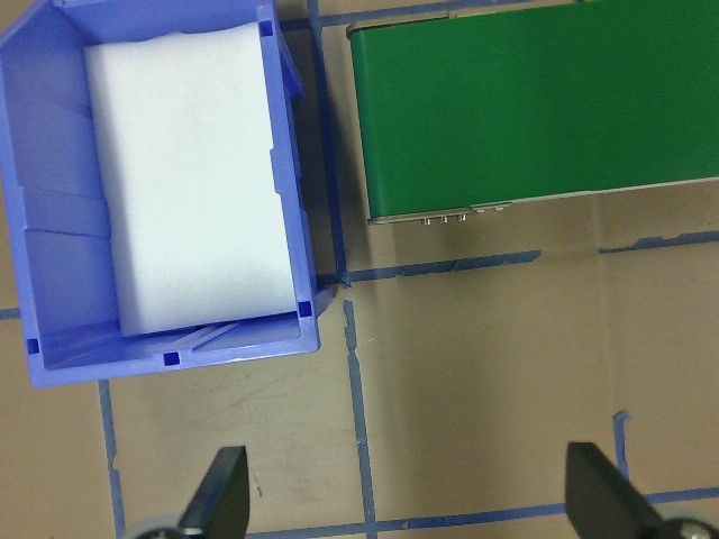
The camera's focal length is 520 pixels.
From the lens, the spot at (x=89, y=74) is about 0.461 m away.
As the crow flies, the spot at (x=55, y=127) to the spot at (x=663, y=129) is 0.480 m.
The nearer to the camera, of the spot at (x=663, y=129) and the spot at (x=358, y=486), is the spot at (x=663, y=129).
